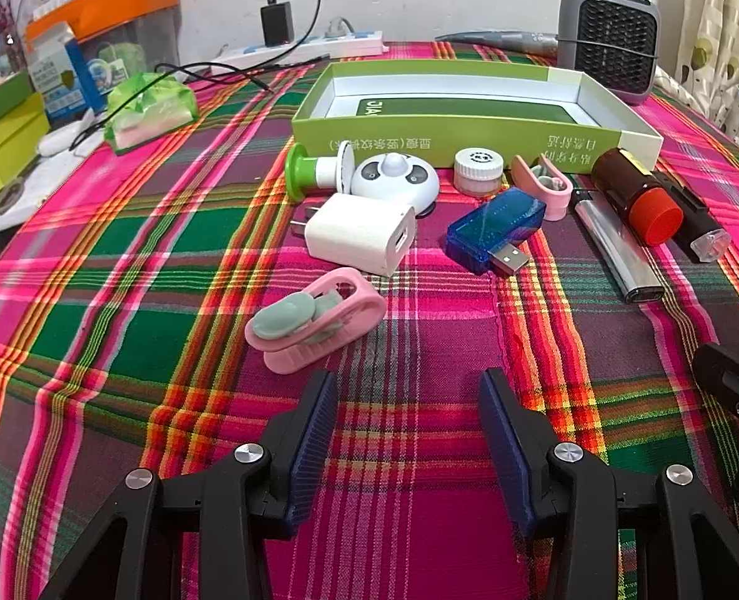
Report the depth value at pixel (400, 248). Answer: 16.3 cm
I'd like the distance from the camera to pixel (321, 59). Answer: 44.1 cm
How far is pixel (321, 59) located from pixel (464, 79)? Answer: 24.5 cm
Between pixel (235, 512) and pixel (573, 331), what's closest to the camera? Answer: Pixel (235, 512)
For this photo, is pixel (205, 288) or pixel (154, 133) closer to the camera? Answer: Pixel (205, 288)
